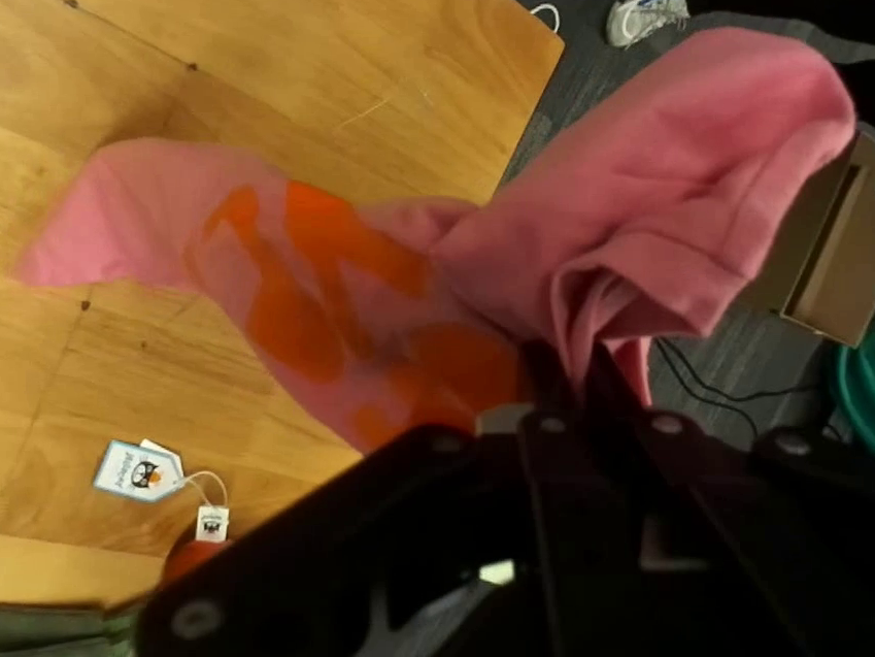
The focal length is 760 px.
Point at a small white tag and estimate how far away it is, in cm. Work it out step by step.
Position in the image: (140, 474)
Edges: (100, 463), (182, 483)
Apparent span = √((182 - 100)² + (483 - 463)²) = 84 px
Real span ≈ 5.3 cm
Depth = focal length × real span / apparent span = 760 × 5.3 / 84 = 48.0 cm
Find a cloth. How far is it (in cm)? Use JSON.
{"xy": [388, 297], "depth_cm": 18.1}
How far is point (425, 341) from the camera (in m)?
0.175
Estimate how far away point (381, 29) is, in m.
0.486
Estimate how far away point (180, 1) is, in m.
0.427
